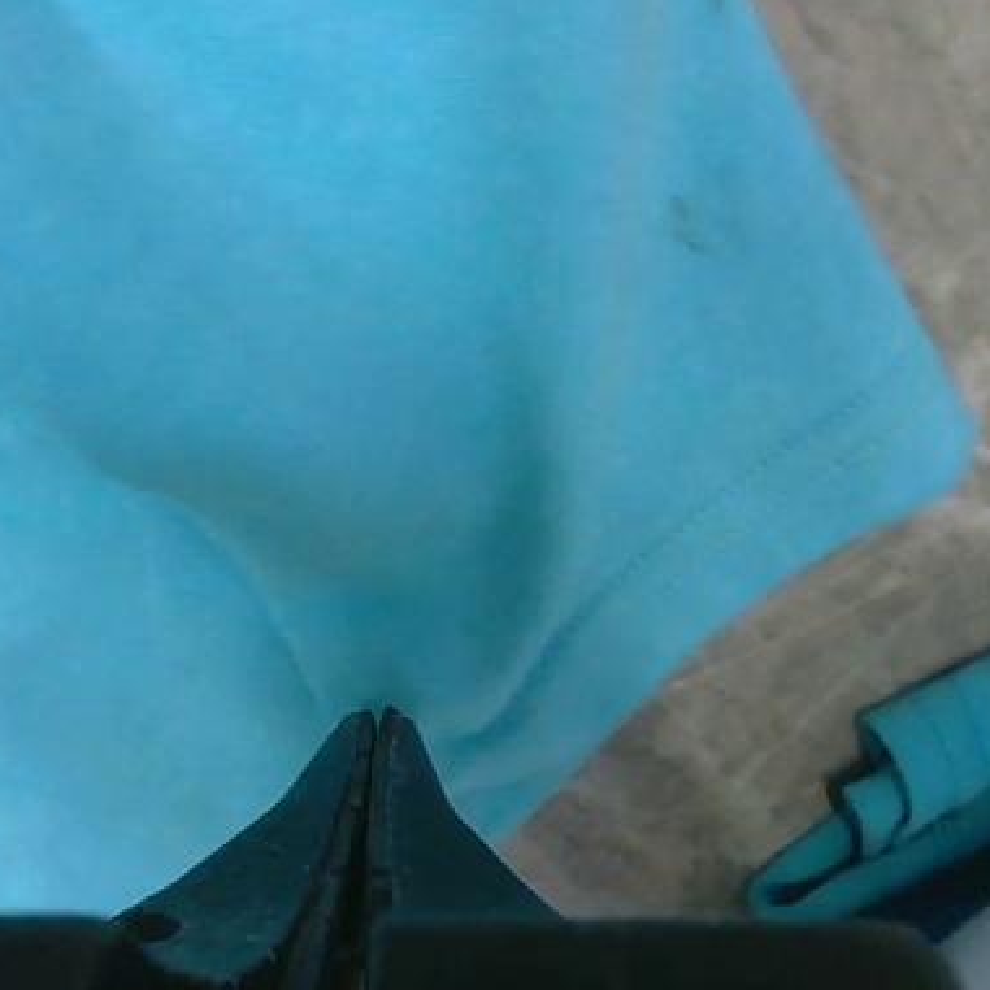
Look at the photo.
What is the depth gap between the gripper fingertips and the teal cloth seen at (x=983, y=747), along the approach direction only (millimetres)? 21 mm
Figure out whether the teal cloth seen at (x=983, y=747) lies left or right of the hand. Right
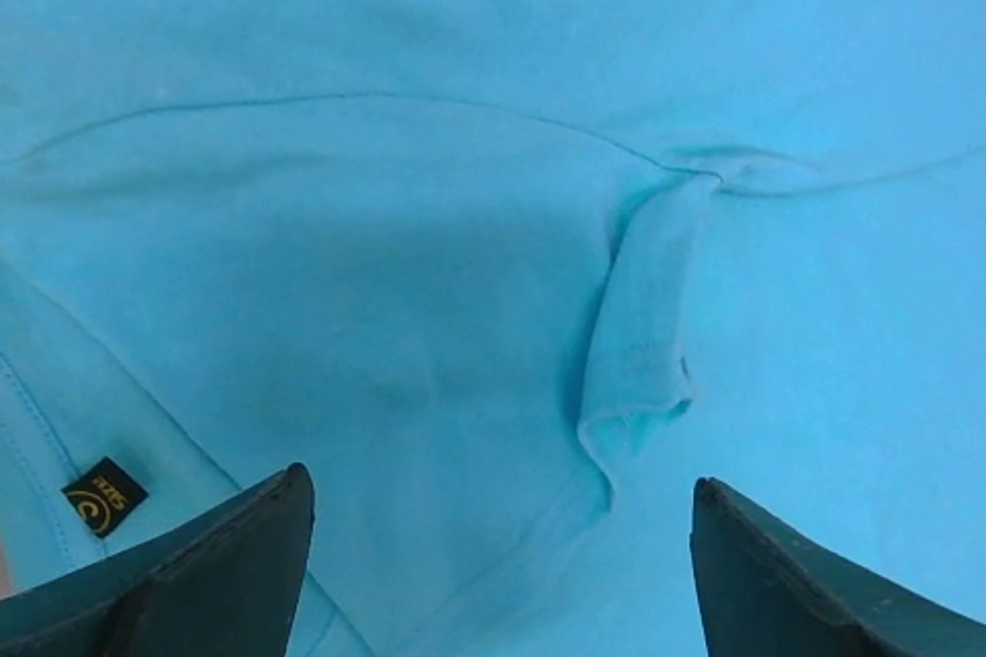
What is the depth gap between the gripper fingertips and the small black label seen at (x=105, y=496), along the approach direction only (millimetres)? 27 mm
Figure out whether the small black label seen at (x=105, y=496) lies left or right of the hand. Left
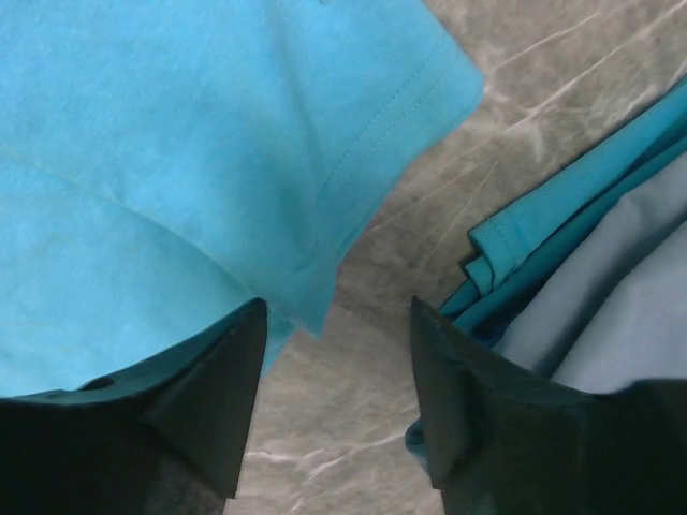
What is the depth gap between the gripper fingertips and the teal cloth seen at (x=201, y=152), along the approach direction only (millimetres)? 21 mm
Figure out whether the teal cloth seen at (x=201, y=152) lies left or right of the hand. Left
